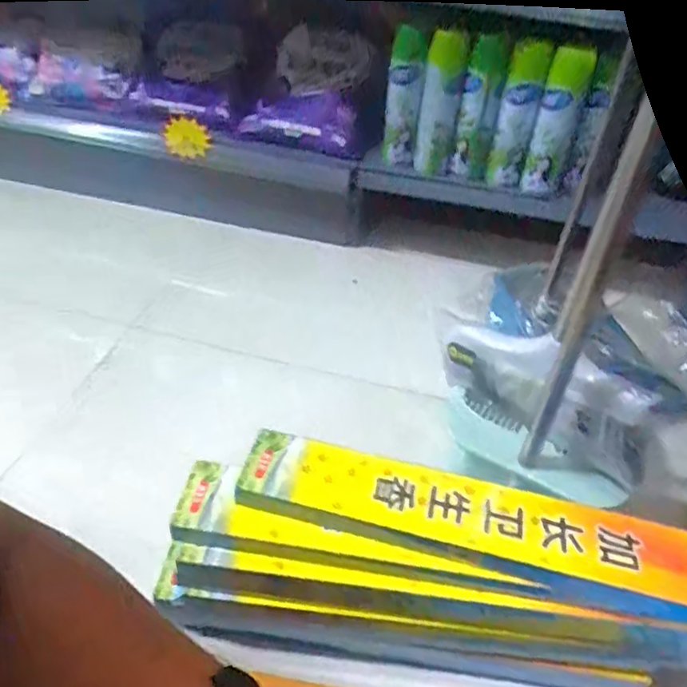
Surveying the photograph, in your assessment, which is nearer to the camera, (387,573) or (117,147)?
(387,573)

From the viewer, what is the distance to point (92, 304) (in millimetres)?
1333

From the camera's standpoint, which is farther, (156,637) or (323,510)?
(323,510)

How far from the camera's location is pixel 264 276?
1256 millimetres

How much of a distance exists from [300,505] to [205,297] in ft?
2.725

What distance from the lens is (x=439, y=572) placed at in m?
0.529

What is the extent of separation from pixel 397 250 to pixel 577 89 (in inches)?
16.94

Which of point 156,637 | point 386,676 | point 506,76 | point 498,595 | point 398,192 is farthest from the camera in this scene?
point 398,192

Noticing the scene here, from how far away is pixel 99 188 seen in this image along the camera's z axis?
134.5 centimetres

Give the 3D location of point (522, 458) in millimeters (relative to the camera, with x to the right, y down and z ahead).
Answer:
(213, 137, 706)

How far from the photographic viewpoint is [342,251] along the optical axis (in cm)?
119.4

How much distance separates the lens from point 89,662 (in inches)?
12.65

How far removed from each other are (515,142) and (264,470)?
722 millimetres

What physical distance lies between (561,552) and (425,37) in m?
0.779

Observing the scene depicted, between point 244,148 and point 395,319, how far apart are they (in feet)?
1.552

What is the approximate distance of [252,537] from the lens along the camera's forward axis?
1.770 ft

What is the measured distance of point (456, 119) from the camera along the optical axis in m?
0.989

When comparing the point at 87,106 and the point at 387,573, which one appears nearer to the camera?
the point at 387,573

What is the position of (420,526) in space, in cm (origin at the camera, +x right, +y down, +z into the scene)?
(6.9, 16.3, 52.7)

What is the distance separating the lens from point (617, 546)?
52.0 cm

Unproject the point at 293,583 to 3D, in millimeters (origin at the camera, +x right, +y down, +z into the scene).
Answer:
(-47, 224, 554)

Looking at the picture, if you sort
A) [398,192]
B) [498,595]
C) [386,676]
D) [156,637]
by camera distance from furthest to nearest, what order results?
[398,192], [386,676], [498,595], [156,637]

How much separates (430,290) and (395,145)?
0.334 meters
